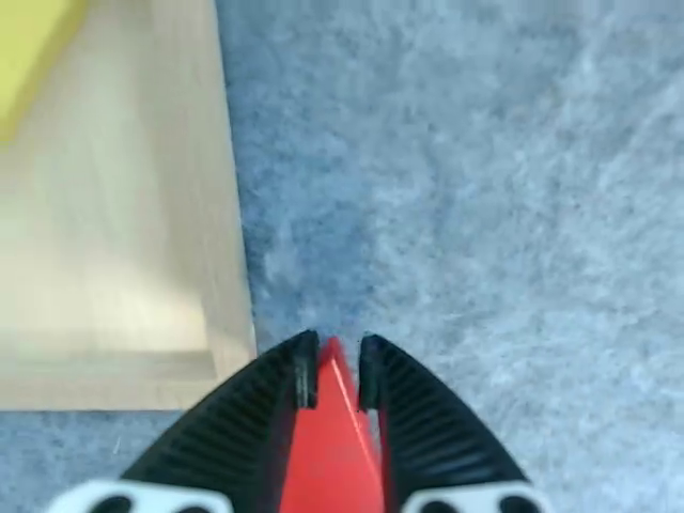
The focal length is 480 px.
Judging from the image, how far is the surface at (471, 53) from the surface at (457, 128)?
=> ~0.6 in
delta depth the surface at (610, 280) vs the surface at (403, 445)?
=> ~1.3 in
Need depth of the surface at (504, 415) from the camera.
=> ~5.5 in
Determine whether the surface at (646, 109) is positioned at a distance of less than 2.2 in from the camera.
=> No
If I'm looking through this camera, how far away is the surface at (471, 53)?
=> ~3.9 in
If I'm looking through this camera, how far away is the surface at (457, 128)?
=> ~4.2 in
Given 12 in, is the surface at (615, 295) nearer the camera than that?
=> Yes
